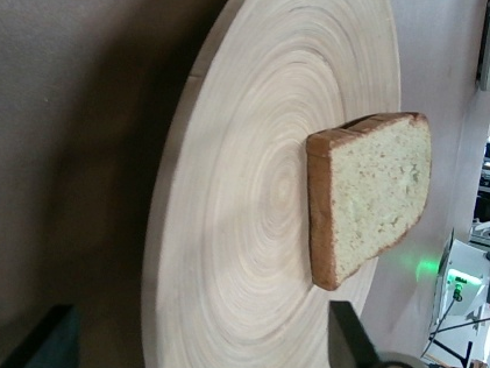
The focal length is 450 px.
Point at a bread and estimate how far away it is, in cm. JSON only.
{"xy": [367, 164], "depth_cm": 33.1}
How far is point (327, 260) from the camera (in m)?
0.325
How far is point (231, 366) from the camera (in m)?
0.247
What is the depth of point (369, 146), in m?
0.329
